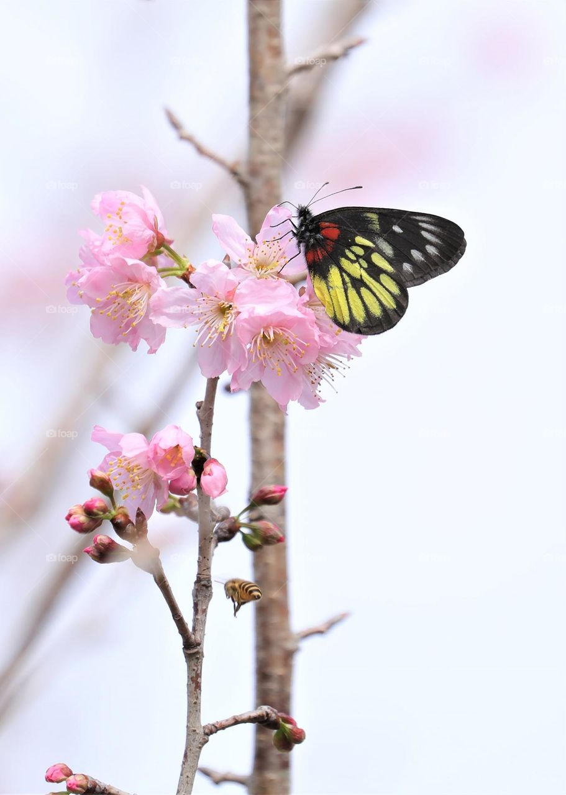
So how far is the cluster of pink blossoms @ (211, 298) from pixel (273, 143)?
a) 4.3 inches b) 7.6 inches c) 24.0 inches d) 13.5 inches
a)
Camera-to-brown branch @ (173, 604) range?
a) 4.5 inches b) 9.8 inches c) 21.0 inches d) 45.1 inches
b)
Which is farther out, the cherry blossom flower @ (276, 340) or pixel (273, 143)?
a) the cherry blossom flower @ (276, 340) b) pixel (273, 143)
b)
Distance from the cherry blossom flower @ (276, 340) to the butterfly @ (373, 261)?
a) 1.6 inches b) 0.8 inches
a)
